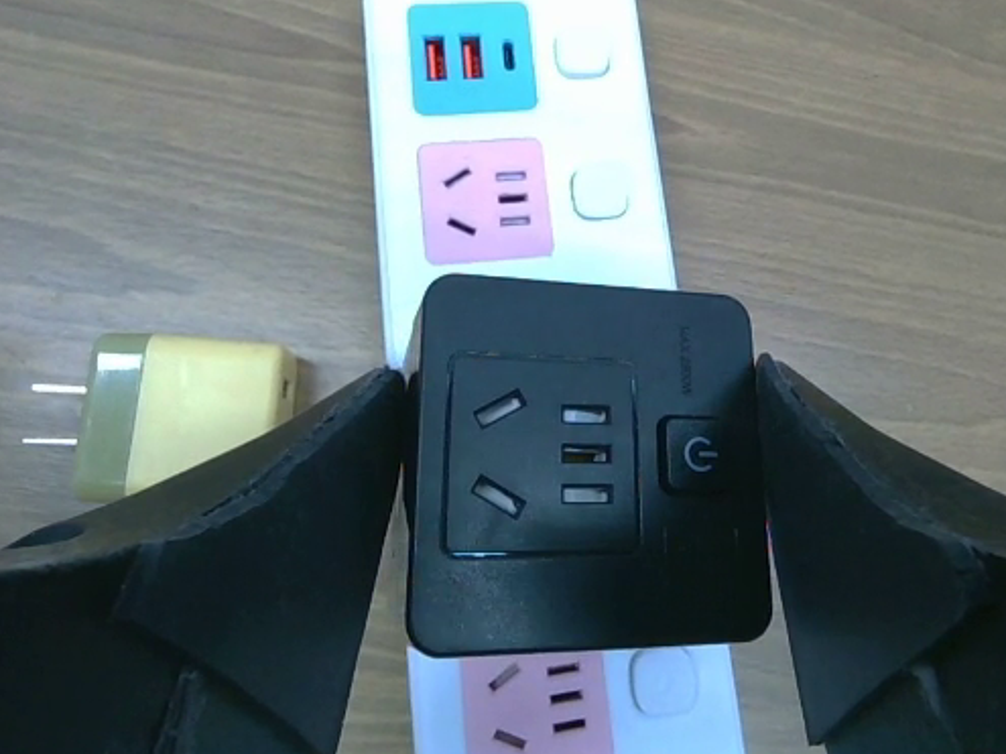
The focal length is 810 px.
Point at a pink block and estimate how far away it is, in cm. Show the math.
Position in the image: (486, 214)
Endpoints: (421, 205), (547, 196)
Apparent size = √((547 − 421)² + (205 − 196)²) = 126 px
Physical size ≈ 3.2 cm
Distance = focal length × physical size ÷ apparent size = 810 × 3.2 ÷ 126 = 20.6 cm
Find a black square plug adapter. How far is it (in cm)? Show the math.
Position in the image: (586, 478)
Endpoints: (589, 287), (589, 649)
Apparent size = 649 − 287 = 362 px
Physical size ≈ 5.5 cm
Distance = focal length × physical size ÷ apparent size = 810 × 5.5 ÷ 362 = 12.3 cm
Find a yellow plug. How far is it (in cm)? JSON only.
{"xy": [175, 403], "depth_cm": 19.1}
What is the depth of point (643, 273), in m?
0.211
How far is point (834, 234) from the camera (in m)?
0.254
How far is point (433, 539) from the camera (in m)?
0.116
